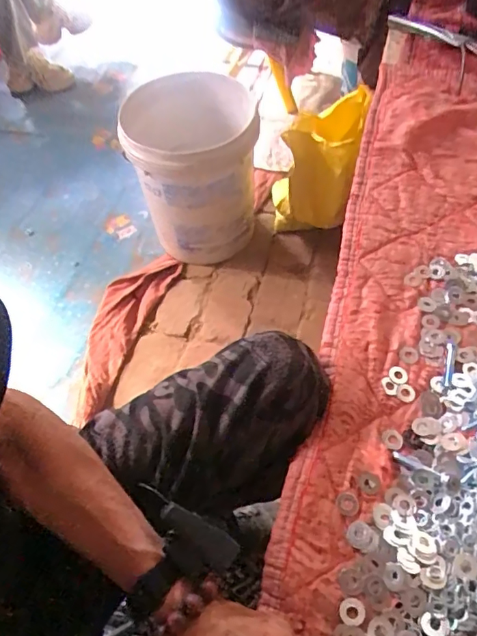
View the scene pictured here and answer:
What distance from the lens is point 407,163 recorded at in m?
0.708

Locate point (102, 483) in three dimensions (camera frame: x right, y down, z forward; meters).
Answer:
(-0.116, 0.140, 0.422)

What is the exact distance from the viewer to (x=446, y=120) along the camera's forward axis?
72.5cm

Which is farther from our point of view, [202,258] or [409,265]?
[202,258]

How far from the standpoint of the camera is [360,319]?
1.933 feet

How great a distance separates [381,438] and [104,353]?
691mm

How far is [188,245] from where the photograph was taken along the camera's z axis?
3.561 ft

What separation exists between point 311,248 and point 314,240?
2.0 cm

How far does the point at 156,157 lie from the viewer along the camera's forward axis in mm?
887

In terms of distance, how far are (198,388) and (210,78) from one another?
2.363 feet

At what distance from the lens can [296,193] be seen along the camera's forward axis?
1.098 metres

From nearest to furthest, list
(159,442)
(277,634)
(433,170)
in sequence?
(277,634) → (159,442) → (433,170)

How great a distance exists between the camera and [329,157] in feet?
3.190

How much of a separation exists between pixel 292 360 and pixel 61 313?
0.770m

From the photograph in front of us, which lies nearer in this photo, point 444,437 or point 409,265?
point 444,437

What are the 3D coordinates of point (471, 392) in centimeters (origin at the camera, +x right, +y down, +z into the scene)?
(25.0, 8.0, 53.2)

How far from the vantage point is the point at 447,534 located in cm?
45.4

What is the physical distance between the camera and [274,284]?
1158mm

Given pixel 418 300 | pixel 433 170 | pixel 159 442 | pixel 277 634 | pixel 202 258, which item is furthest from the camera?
pixel 202 258

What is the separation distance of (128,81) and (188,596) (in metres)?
1.308

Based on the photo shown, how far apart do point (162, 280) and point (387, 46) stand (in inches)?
24.53

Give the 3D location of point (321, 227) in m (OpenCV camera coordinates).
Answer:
(0.187, -0.204, 1.116)

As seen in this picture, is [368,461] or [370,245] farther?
[370,245]
